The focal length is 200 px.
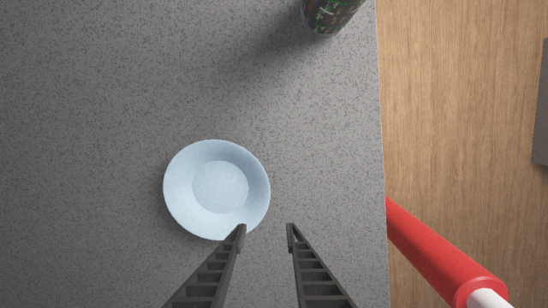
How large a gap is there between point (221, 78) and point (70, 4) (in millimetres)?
212

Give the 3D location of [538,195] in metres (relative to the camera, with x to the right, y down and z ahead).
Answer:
(1.502, 0.235, 1.108)

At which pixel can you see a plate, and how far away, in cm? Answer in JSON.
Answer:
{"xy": [216, 188], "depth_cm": 30.1}

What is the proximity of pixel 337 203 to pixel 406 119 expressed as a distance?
96.4 centimetres

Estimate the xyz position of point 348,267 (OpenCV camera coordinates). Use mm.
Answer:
(126, 194, 334)

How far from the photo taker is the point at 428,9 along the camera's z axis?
3.022 ft

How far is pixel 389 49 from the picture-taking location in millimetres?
957

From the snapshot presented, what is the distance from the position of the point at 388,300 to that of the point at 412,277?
121.1 centimetres

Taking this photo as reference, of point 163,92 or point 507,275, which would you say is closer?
point 163,92

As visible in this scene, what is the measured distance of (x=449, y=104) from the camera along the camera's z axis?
39.71 inches

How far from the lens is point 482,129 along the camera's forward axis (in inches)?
40.71

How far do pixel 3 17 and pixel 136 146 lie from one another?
0.229 m

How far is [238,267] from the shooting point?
1.098ft

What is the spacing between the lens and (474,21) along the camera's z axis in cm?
93.1

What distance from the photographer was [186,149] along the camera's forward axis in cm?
27.1

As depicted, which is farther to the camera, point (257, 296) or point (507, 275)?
point (507, 275)

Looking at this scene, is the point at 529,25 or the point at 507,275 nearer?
the point at 529,25

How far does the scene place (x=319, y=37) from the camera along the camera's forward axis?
0.855 ft
